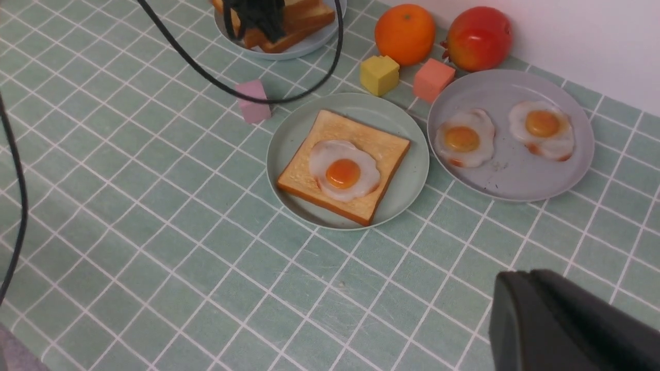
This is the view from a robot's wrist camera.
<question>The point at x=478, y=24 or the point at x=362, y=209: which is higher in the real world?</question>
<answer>the point at x=478, y=24</answer>
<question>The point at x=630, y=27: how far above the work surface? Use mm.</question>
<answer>100 mm</answer>
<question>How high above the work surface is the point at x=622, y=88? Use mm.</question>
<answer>19 mm</answer>
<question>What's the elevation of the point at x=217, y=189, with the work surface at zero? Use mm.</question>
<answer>0 mm</answer>
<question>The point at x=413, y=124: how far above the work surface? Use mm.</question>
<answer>19 mm</answer>
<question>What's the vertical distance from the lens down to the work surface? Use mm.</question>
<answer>465 mm</answer>
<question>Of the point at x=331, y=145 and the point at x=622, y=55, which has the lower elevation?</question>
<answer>the point at x=331, y=145</answer>
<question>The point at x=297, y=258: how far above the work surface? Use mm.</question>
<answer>0 mm</answer>
